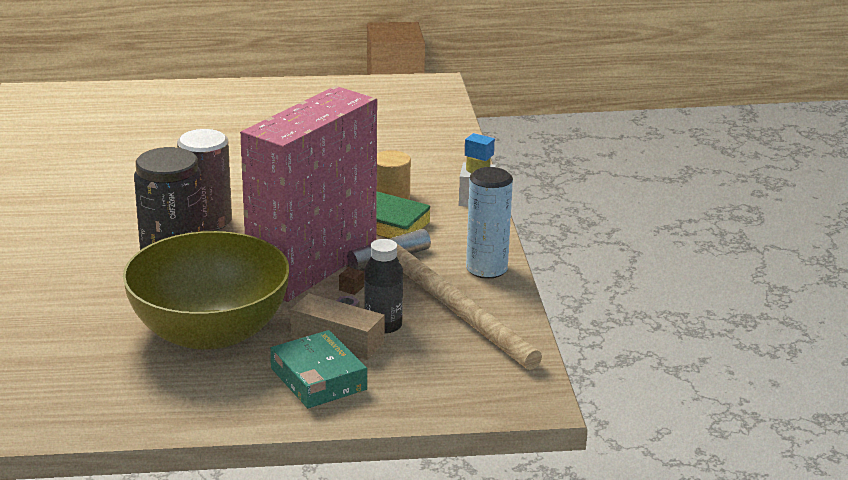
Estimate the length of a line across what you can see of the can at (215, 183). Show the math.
Real span ≈ 13.0 cm
Edge pixels: (198, 129), (228, 223)
Span in pixels = √((228 − 198)² + (223 − 129)²) = 99 px
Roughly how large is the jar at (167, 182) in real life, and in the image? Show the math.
Real span ≈ 11.2 cm
Edge pixels: (164, 147), (172, 235)
Span in pixels = √((172 − 164)² + (235 − 147)²) = 88 px
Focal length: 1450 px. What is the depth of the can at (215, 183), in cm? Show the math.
Depth = focal length × real span ÷ span in pixels = 1450 × 13.0 ÷ 99 = 190.4 cm
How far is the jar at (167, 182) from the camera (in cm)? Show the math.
Depth = focal length × real span ÷ span in pixels = 1450 × 11.2 ÷ 88 = 184.5 cm
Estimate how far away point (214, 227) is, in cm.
190.9
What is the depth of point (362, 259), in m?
1.82
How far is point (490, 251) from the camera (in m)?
1.80
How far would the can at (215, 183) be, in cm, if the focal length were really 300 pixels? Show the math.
Depth = focal length × real span ÷ span in pixels = 300 × 13.0 ÷ 99 = 39.4 cm
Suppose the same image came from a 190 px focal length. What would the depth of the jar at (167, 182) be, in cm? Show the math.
Depth = focal length × real span ÷ span in pixels = 190 × 11.2 ÷ 88 = 24.2 cm
